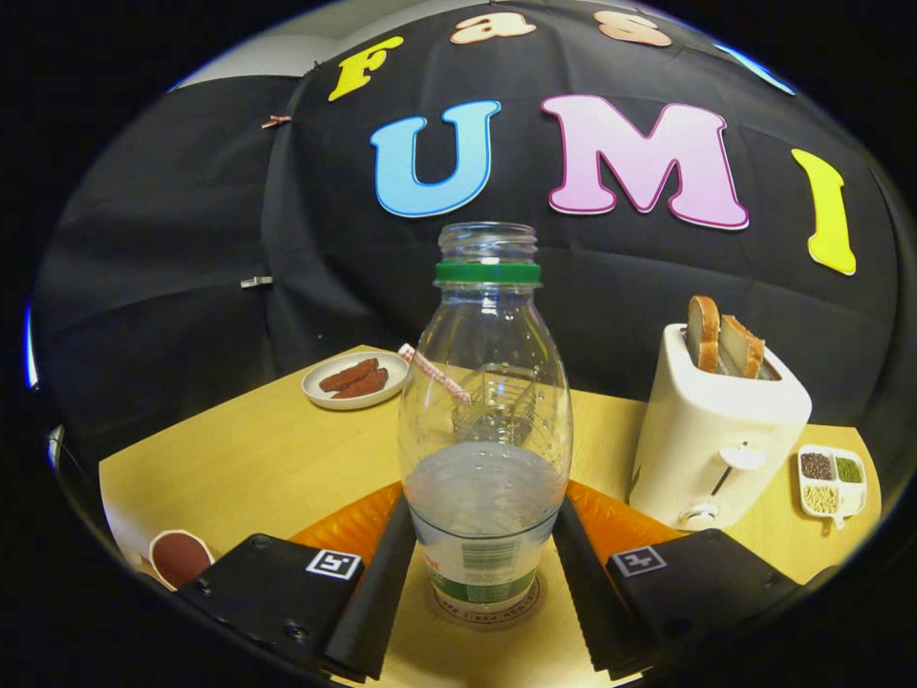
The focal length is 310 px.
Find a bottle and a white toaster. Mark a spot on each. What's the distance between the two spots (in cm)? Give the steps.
Bottle: at (483, 426), depth ≈ 9.2 cm
White toaster: at (726, 421), depth ≈ 15.2 cm
Gap in the image plane ≈ 15.4 cm
Depth gap = 15.2 - 9.2 = 6.0 cm
Total distance = √(gap in the image plane² + depth gap²) = √(15.4² + 6.0²) = 16.5 cm
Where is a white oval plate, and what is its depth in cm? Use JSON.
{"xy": [390, 361], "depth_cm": 58.9}
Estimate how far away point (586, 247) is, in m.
0.467
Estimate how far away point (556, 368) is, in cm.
10.1
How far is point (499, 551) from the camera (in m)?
0.097
